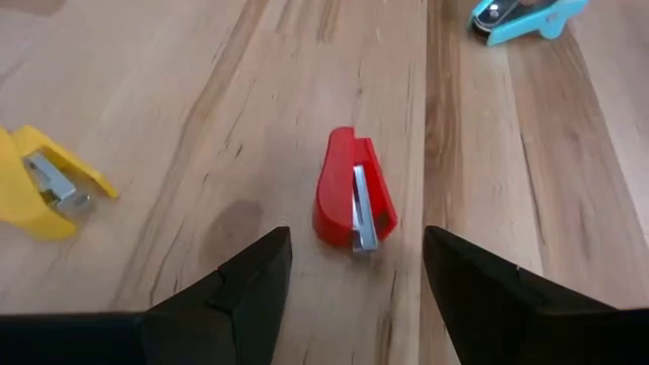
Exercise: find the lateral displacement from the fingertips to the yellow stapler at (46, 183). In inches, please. 3.9 in to the left, more or less.
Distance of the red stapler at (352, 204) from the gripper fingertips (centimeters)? approx 1.4 cm
